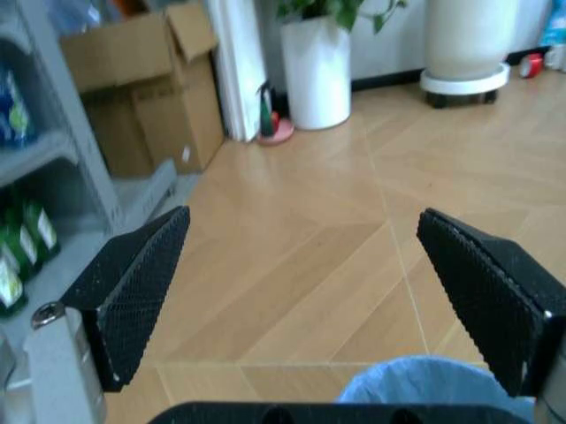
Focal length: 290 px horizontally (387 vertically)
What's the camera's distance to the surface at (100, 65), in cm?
121.3 centimeters
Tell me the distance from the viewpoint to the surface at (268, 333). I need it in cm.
67.9 centimeters
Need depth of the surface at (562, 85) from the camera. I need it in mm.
1425 millimeters
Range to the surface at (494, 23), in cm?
125.9 centimeters
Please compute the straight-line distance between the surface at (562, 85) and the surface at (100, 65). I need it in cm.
220.7 centimeters
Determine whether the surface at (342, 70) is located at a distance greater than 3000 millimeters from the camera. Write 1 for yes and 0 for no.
0
